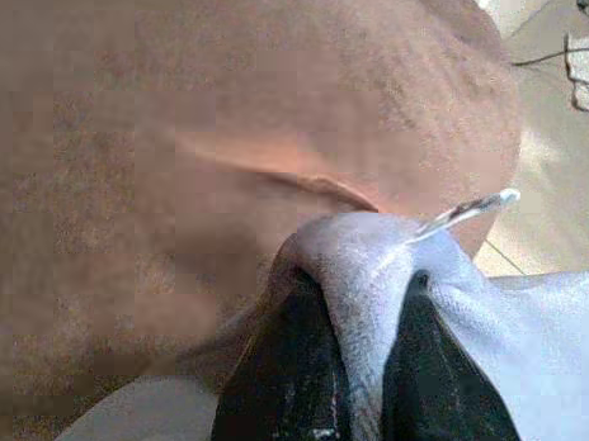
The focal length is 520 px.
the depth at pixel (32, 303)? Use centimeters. 15.2 cm.
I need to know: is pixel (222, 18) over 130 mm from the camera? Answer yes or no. Yes.
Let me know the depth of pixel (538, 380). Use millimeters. 117 mm.
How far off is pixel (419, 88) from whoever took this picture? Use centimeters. 27.1 cm.
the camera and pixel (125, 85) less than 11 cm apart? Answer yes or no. No.
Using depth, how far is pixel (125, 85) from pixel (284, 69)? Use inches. 2.8 in.
